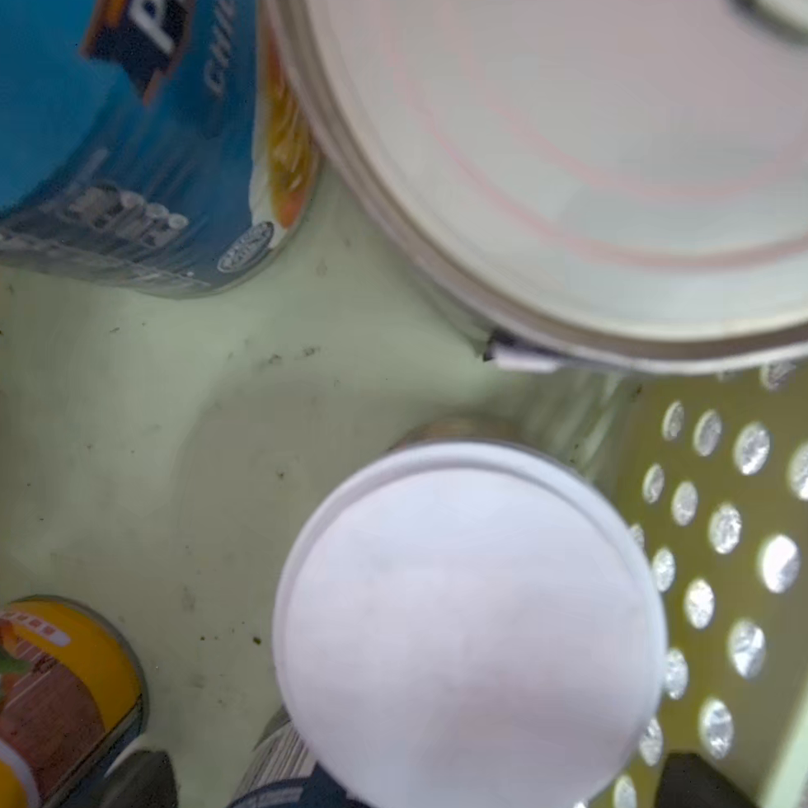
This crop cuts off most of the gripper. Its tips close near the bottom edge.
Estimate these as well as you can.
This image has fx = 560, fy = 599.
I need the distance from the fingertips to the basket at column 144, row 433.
12.3 cm
